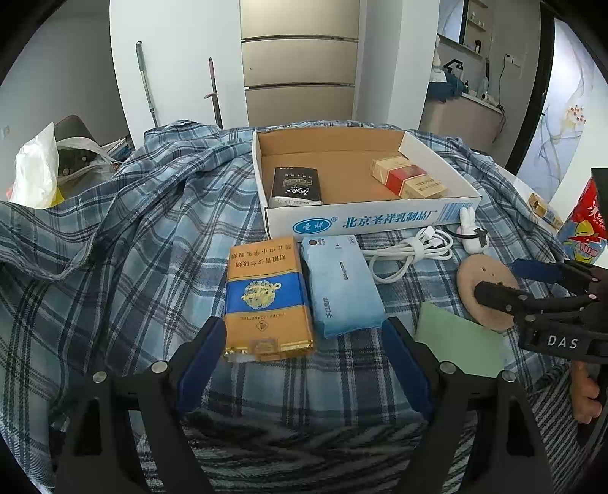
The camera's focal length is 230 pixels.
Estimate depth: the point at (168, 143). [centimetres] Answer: 30.6 cm
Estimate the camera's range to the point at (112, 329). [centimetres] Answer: 13.4 cm
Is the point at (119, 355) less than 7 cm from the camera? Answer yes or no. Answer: no
